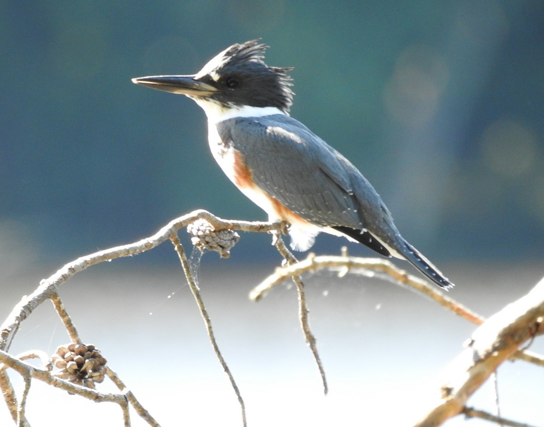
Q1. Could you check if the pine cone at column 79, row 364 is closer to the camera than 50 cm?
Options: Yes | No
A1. No

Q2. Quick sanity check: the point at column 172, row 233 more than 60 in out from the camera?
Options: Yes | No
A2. No

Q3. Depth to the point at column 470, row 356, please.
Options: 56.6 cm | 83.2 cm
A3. 56.6 cm

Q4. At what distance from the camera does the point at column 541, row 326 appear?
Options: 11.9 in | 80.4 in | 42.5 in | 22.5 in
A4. 22.5 in

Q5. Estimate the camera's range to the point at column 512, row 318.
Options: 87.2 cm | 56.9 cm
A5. 56.9 cm

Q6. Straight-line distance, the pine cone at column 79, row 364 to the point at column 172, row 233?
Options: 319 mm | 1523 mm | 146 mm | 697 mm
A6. 146 mm

